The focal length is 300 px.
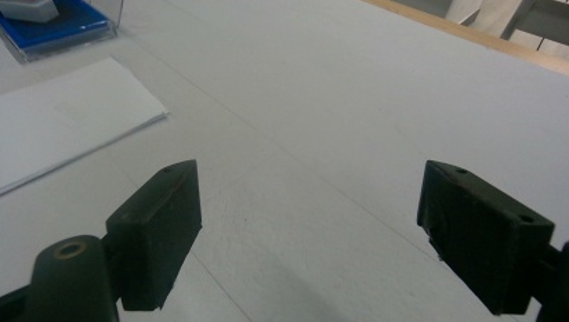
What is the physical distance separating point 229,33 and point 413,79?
20.2cm

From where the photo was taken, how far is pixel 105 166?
19.6 centimetres

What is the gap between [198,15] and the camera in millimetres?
363

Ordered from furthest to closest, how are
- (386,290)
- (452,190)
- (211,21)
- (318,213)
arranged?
(211,21), (318,213), (386,290), (452,190)

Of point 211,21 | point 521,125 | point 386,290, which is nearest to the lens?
point 386,290

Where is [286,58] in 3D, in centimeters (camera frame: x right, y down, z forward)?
(0.2, -10.4, 30.5)

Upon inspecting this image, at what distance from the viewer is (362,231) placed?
17.8 centimetres

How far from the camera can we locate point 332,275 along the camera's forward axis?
0.519ft

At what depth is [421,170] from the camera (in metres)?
0.21

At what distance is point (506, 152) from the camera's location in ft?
0.77

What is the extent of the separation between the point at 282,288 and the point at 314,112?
0.14 m

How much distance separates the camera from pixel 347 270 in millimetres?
161

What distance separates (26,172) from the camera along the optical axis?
187mm

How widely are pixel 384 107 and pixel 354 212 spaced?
0.12m

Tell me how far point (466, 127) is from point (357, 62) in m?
0.12

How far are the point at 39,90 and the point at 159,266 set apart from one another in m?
0.26

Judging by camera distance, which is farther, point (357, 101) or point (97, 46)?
point (97, 46)

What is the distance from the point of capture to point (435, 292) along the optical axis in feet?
0.52

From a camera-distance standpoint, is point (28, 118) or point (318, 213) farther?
point (28, 118)

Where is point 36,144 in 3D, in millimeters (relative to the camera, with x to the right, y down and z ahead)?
(-170, -11, 203)

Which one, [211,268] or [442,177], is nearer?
[442,177]

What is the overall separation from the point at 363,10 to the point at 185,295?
40.5 centimetres

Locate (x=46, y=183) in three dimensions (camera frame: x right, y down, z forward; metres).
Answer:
(-0.148, 0.014, 0.184)
